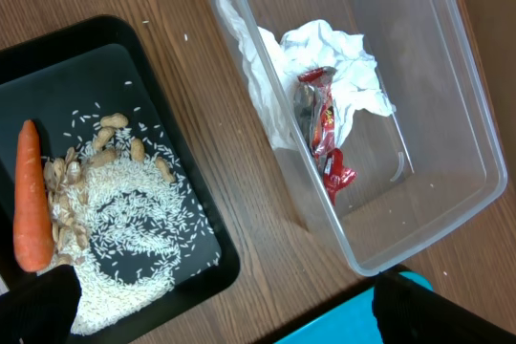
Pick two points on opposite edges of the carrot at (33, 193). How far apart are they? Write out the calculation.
Physical span ≈ 13.2 cm
Endpoints: (33, 124), (33, 271)
Span in pixels = 271 - 124 = 147 px
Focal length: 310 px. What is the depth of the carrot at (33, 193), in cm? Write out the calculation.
Depth = focal length · physical span / span in pixels = 310 · 13.2 / 147 = 27.8 cm
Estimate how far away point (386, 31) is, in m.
0.345
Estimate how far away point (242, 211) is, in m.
0.341
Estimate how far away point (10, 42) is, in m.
0.277
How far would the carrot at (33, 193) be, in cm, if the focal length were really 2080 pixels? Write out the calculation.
Depth = focal length · physical span / span in pixels = 2080 · 13.2 / 147 = 186.8 cm
